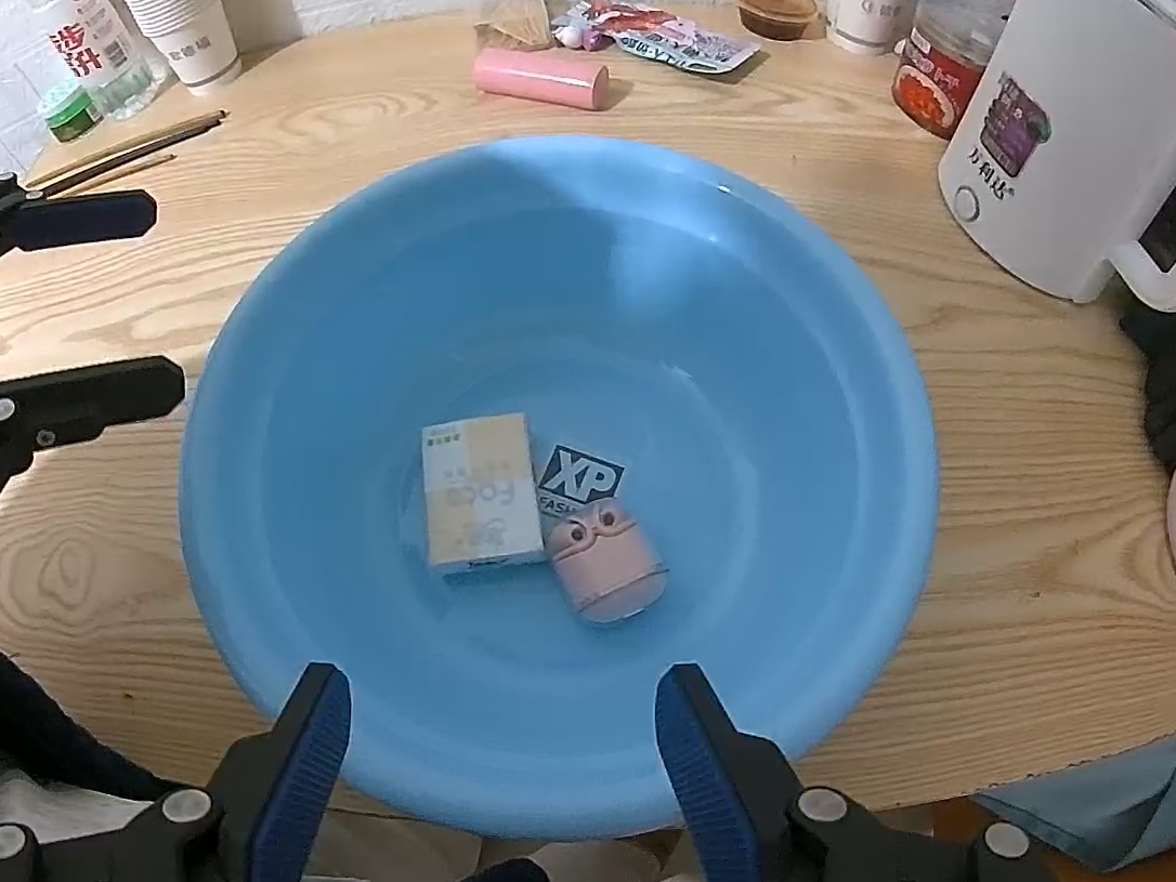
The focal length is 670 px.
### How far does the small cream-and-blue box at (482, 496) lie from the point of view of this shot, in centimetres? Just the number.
26.1

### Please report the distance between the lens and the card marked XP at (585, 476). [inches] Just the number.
11.2

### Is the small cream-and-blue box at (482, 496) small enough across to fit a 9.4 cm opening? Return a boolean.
True

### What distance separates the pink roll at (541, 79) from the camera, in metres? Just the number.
0.377

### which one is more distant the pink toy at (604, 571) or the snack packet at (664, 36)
snack packet

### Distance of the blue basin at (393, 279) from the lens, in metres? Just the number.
0.259

